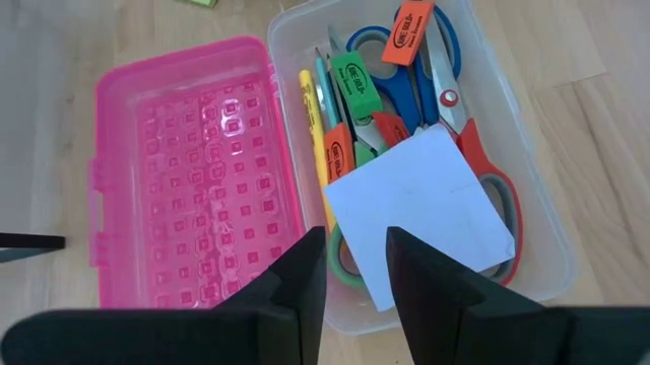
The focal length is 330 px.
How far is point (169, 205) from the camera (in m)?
0.253
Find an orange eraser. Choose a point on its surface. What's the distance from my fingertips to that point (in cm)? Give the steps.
Where the fingertips would meet: pixel (358, 242), depth ≈ 11.0 cm
Orange eraser: pixel (412, 20), depth ≈ 21.6 cm
Ahead = object depth − fingertip depth = 21.6 − 11.0 = 10.6 cm
Right of the fingertips ≈ 4.6 cm
Down from the fingertips ≈ -12.8 cm
Total distance = √(ahead² + right² + down²) = √(10.6² + 4.6² + (-12.8)²) = 17.2 cm
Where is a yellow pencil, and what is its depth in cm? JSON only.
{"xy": [312, 111], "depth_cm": 23.6}
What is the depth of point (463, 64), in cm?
21.4
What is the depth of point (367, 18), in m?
0.238
